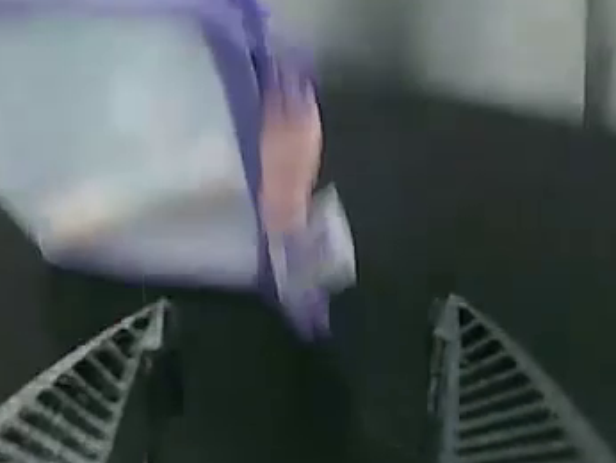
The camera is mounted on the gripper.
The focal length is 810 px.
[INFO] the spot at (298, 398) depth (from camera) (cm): 31.6
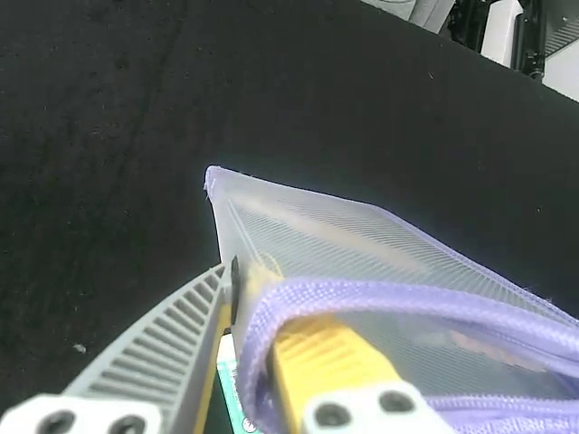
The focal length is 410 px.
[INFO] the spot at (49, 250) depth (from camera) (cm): 24.9
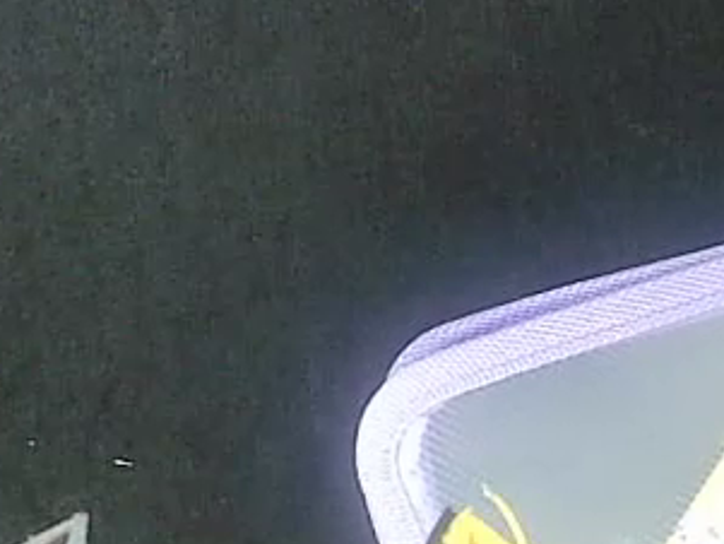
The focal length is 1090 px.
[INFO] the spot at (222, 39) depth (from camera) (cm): 24.5
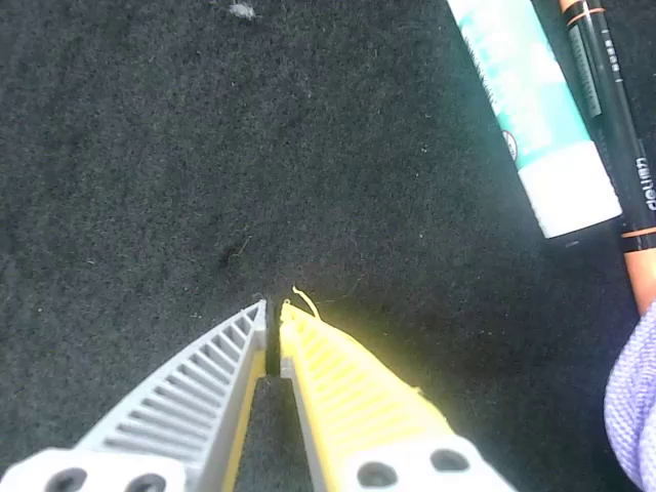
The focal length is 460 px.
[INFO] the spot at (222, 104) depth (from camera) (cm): 16.1
